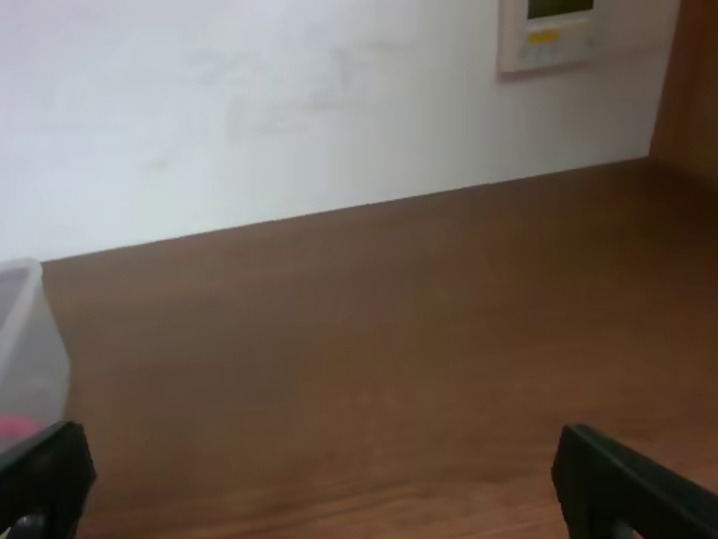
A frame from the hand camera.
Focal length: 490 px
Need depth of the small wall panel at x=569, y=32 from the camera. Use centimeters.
57.5 cm
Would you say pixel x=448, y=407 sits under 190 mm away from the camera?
no
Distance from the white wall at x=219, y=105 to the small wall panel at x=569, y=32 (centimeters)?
41.1 cm
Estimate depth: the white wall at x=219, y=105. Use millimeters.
541 mm
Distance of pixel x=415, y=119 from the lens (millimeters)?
598 mm
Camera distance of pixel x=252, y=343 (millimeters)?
404 mm
